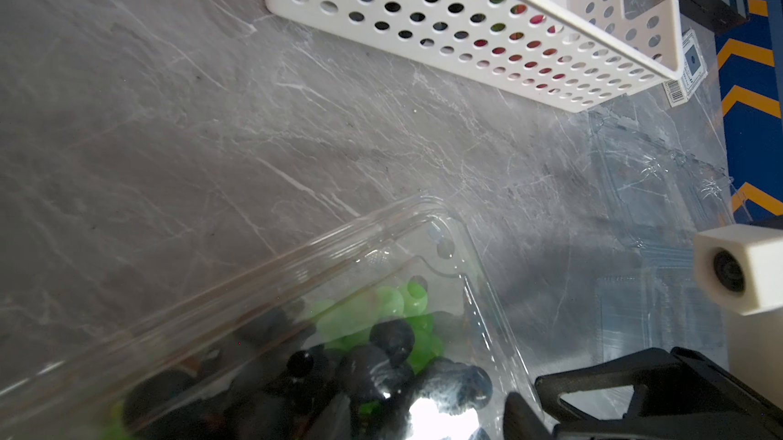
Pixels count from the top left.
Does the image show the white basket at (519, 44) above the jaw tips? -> Yes.
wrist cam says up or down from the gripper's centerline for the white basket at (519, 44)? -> The gripper should go up.
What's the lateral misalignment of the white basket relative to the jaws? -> It's 5.6 cm right.
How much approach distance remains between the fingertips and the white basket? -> Something like 15.8 cm.
